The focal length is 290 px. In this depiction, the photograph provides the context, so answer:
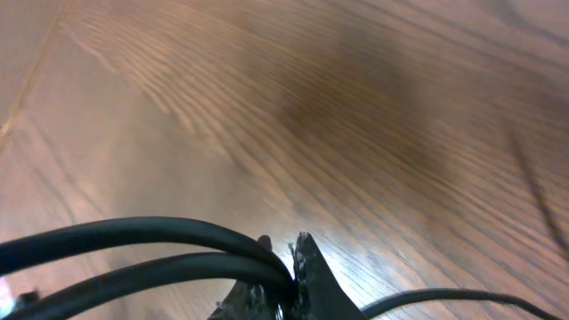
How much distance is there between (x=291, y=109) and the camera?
30.1 centimetres

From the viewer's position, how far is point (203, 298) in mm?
316

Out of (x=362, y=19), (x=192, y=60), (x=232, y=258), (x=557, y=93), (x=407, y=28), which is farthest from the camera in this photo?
(x=192, y=60)

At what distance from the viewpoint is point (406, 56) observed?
254mm

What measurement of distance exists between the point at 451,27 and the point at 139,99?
0.40 meters

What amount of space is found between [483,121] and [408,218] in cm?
9.3

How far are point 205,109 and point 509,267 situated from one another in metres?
0.33

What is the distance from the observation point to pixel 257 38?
33.7 centimetres

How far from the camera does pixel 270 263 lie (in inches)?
2.91

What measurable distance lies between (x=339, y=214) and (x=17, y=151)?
2.299ft

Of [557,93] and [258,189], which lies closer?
[557,93]

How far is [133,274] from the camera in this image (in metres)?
0.06

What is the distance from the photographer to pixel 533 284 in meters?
0.19

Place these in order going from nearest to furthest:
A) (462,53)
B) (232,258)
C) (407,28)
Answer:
(232,258) → (462,53) → (407,28)

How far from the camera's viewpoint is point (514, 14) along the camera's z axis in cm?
22.1

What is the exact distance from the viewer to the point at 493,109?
218 millimetres

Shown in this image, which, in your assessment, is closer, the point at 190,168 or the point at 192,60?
the point at 190,168

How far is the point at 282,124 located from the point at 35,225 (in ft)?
1.71

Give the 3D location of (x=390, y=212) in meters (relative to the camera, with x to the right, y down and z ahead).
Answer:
(0.088, 0.044, 0.241)

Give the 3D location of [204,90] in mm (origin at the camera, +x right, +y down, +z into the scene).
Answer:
(-102, -88, 365)

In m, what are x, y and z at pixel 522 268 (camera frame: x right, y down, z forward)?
(0.161, 0.074, 0.197)

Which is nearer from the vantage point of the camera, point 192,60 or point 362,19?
point 362,19

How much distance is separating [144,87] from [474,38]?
1.342 ft
